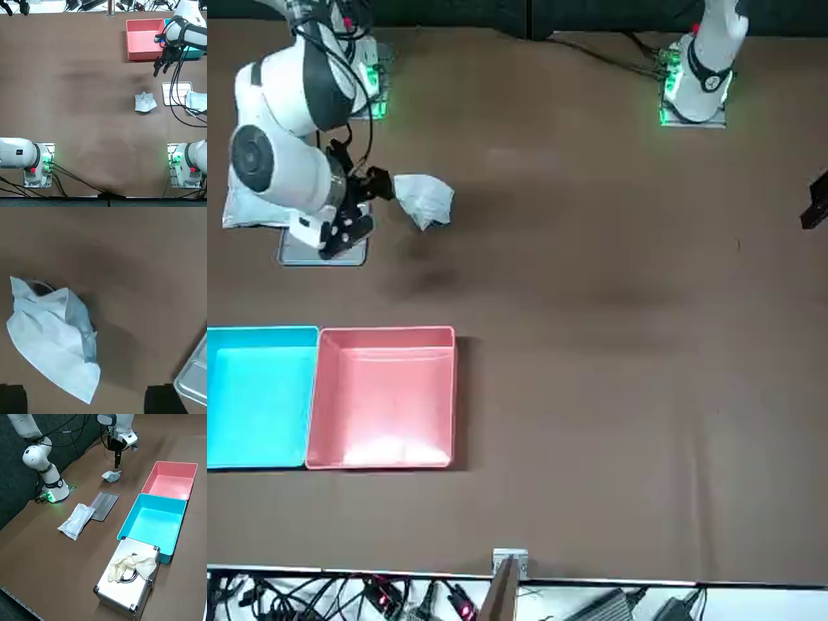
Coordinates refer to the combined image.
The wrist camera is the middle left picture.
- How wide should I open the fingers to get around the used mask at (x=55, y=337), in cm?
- 10.4 cm
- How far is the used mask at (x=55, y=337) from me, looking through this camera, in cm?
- 33.8 cm
